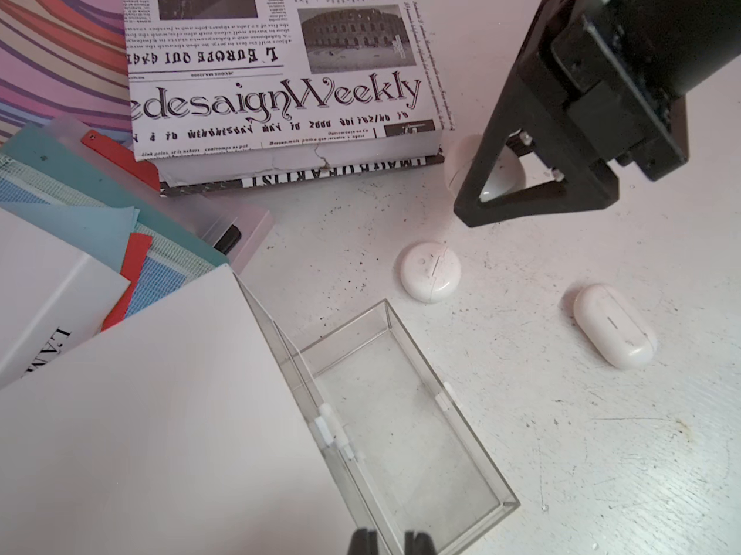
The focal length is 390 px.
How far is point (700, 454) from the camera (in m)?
0.273
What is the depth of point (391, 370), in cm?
30.4
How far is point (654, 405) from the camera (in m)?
0.287
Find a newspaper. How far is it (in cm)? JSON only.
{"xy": [256, 66], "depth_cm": 33.1}
